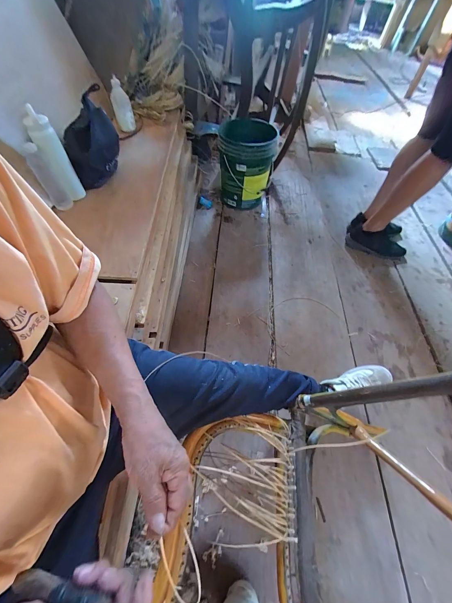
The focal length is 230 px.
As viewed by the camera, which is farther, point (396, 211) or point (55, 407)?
point (396, 211)

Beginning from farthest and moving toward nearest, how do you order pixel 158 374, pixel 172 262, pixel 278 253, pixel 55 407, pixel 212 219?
pixel 212 219 → pixel 278 253 → pixel 172 262 → pixel 158 374 → pixel 55 407

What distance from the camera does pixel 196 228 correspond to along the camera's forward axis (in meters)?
1.305

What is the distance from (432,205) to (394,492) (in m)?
1.781

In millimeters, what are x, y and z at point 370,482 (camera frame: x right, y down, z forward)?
(446, 563, 661)

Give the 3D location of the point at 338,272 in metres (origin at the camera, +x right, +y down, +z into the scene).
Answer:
(0.535, -0.126, 1.122)

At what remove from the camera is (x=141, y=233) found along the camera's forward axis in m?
0.846

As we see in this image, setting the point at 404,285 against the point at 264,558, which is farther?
the point at 404,285

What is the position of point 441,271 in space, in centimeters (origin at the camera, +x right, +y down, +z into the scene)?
(107.2, -13.6, 117.9)

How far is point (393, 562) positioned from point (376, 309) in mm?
846

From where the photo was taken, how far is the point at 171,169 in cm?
117.6

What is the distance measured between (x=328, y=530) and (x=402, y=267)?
45.94 inches

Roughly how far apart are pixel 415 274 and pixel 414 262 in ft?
0.239

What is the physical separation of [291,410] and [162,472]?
43.2cm

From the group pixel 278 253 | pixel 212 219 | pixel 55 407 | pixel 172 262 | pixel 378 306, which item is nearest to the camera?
pixel 55 407

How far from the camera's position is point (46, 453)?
0.238 meters

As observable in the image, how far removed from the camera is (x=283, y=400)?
582mm

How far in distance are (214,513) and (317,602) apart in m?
0.304

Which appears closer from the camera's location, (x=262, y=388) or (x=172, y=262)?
(x=262, y=388)

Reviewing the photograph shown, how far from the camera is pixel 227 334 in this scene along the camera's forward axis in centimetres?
95.8

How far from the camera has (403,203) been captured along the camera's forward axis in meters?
1.052

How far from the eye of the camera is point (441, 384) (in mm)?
364

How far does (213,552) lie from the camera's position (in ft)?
1.753
